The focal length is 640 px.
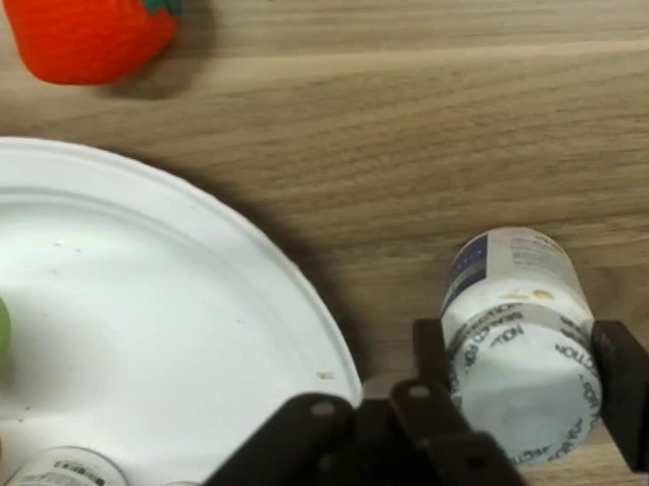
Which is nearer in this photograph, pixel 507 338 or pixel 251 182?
pixel 507 338

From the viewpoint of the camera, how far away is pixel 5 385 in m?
0.260

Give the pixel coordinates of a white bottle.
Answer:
[514,273]

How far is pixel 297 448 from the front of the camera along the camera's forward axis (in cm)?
10.6

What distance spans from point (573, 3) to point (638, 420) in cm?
14.0

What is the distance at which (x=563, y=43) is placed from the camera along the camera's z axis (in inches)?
8.18

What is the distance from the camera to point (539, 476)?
0.837ft

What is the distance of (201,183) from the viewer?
233 mm

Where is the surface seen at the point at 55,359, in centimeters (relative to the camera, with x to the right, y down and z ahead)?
(-10.1, 4.5, 25.6)

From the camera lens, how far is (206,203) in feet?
0.698

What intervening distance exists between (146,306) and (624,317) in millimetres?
180

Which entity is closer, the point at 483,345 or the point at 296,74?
the point at 483,345

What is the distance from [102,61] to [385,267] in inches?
4.41

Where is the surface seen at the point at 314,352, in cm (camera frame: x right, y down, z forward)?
(-0.3, 3.8, 22.5)

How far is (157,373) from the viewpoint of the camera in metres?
0.253

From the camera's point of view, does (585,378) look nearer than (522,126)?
Yes

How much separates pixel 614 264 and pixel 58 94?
0.203 metres

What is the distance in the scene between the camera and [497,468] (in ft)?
0.299
